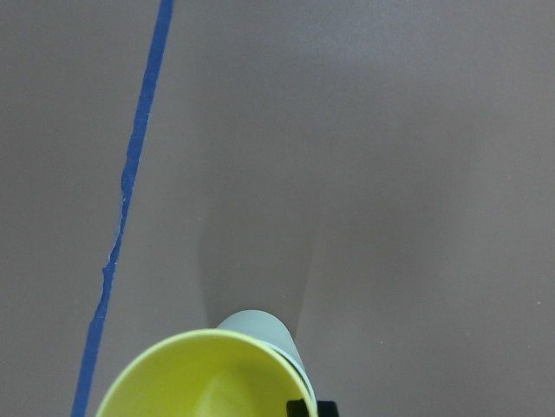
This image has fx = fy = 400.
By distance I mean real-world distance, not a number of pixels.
Operator: Give me the direct distance from the spot at (x=485, y=380) to the spot at (x=438, y=254).
Robot: ~10.0 centimeters
Operator: Give me the direct distance from the spot at (x=351, y=252) to the spot at (x=323, y=371).
Robot: ~8.9 centimeters
Operator: Give me the direct distance from the spot at (x=428, y=323) to the spot at (x=295, y=85).
Robot: ~19.4 centimeters
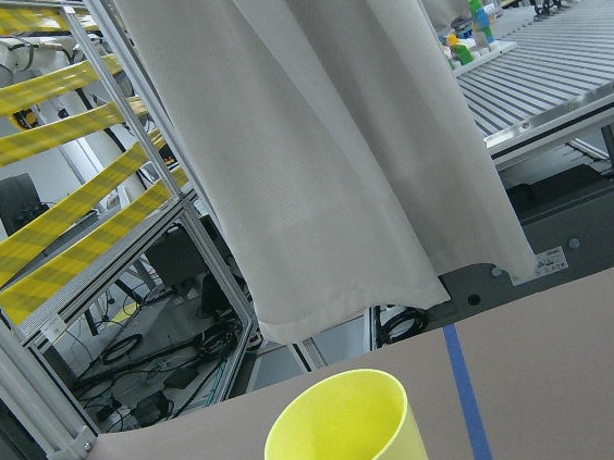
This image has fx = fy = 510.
Operator: Give me the direct distance from the spot at (x=354, y=408) to the spot at (x=184, y=346).
Robot: ~244.2 centimeters
Operator: Give me the direct distance from the spot at (x=132, y=112) to the spot at (x=127, y=60).
Robot: ~127.3 centimeters
Operator: Give me the direct distance from the spot at (x=449, y=121) to the spot at (x=611, y=225).
Robot: ~60.5 centimeters
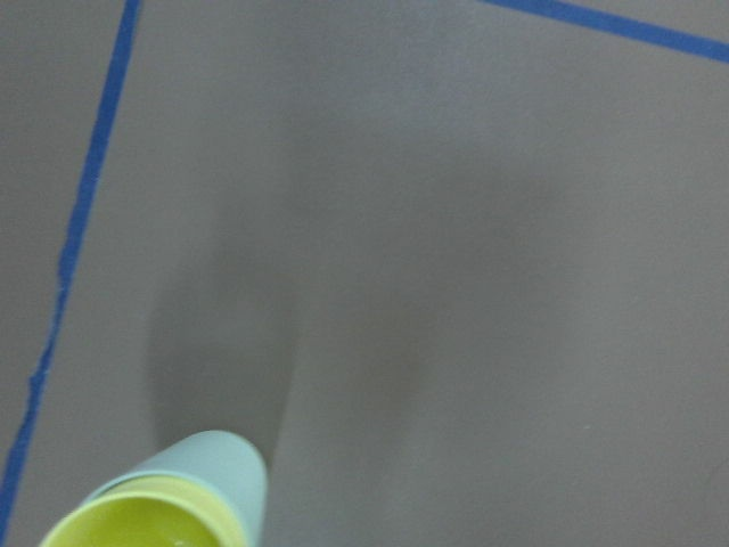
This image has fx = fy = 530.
Operator: Give me the direct distance from the spot at (x=62, y=197) to the spot at (x=474, y=49).
Robot: ~24.3 centimeters
Operator: Give me the direct distance from the spot at (x=592, y=392) to the spot at (x=68, y=251).
Robot: ~30.6 centimeters
Operator: Give me the direct distance from the spot at (x=119, y=100) to the spot at (x=250, y=274).
Robot: ~11.9 centimeters
